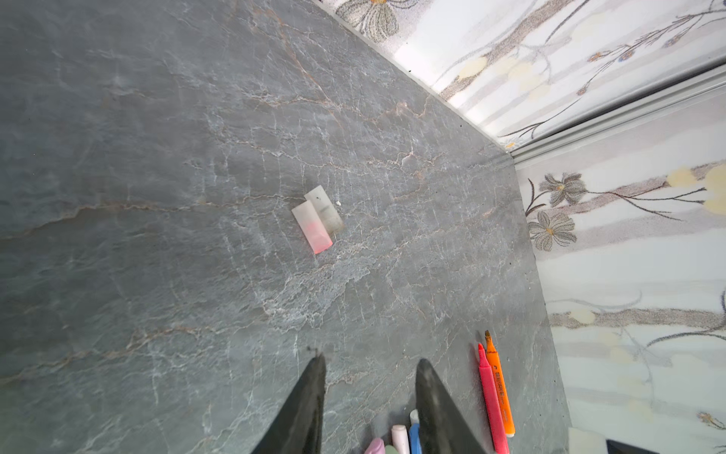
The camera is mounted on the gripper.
> What's the depth to the spot at x=632, y=78? Reply in plain English.
The camera is 19.9 in from the spot at x=632, y=78.
> Which is farther away in this picture, the spot at x=161, y=14 or the spot at x=652, y=333? Reply in plain English.
The farther one is the spot at x=652, y=333.
> Can you tell how far the spot at x=200, y=150 is from the camera? Reply in plain English.
6.0 in.
> Let me check the distance from the spot at x=615, y=162 to the spot at x=652, y=333. Reply in plain English.
I get 13.9 in.
